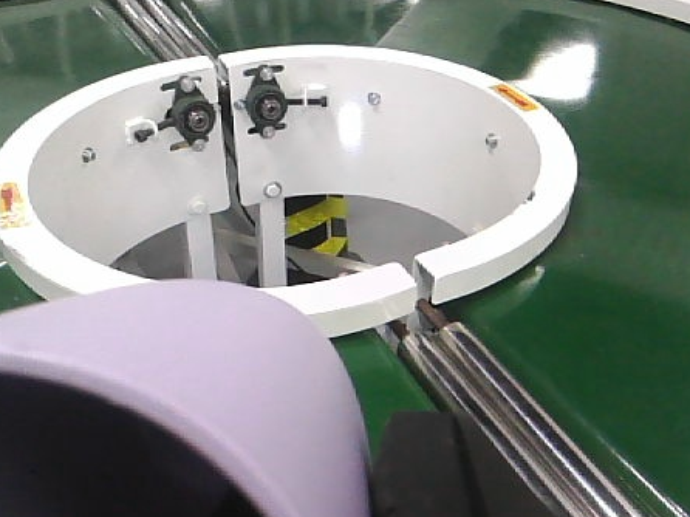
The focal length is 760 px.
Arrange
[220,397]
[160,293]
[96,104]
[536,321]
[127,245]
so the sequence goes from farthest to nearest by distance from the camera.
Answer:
[127,245] > [96,104] > [536,321] > [160,293] > [220,397]

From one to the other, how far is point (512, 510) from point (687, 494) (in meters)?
0.513

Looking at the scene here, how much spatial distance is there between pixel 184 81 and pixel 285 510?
39.10 inches

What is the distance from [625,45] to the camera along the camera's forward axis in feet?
3.951

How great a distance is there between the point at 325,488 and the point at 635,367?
600mm

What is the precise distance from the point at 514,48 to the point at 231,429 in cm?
119.4

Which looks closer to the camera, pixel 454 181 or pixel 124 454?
pixel 124 454

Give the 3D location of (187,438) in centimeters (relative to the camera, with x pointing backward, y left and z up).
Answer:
(-8.4, 1.7, -2.0)

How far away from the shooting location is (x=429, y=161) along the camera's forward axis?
1.102 meters

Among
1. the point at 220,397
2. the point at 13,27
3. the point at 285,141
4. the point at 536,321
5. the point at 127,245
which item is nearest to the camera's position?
the point at 220,397

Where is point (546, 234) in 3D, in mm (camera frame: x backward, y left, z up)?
(-745, -197, 24)

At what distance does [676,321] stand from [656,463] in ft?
0.566

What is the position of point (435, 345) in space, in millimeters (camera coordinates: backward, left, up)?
(-655, -78, -75)

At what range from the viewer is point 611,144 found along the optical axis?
0.949 meters

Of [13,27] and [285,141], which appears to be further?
[13,27]

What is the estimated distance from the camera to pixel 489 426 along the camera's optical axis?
0.585 metres

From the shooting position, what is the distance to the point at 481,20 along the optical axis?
1.291 metres

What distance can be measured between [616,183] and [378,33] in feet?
1.734

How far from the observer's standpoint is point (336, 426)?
0.363ft

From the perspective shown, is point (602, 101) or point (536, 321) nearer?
point (536, 321)

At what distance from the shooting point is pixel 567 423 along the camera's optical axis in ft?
1.927

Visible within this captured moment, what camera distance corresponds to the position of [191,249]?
1.164 m

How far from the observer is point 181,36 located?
4.008 feet
